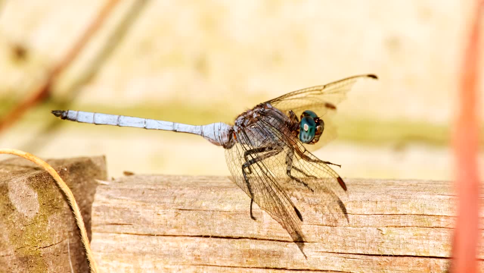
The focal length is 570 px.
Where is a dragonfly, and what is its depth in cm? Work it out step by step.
Location: (267, 146)
Opposite edges: (54, 112), (340, 166)
Span in the image = √((340 - 54)² + (166 - 112)²) = 291 px
Physical span ≈ 4.7 cm
Depth = focal length × physical span / span in the image = 570 × 4.7 / 291 = 9.2 cm
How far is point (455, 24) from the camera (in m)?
0.124
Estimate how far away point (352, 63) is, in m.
0.125
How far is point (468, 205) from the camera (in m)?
0.053
